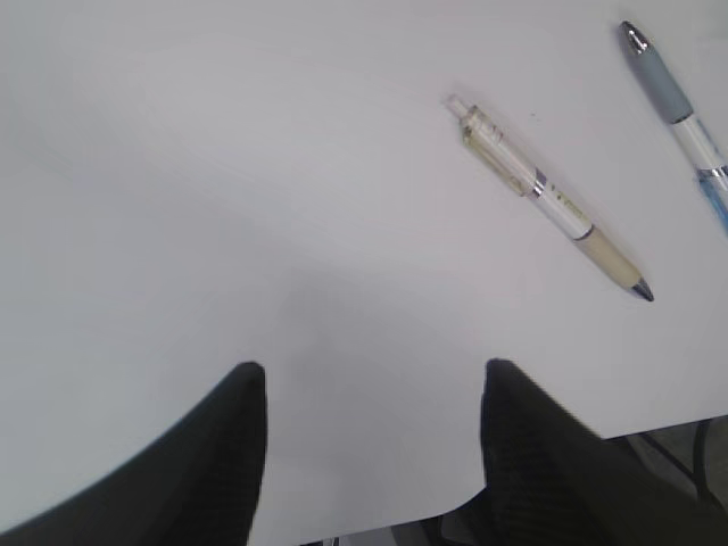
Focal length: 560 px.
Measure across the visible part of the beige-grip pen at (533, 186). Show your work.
Real size: about 14.6 cm
Edge pixels: (448, 101), (645, 298)
Size in the image = sqrt((645 - 448)^2 + (298 - 101)^2) = 279 px
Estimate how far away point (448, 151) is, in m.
0.27
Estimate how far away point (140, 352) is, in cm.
26.1
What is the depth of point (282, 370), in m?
0.27
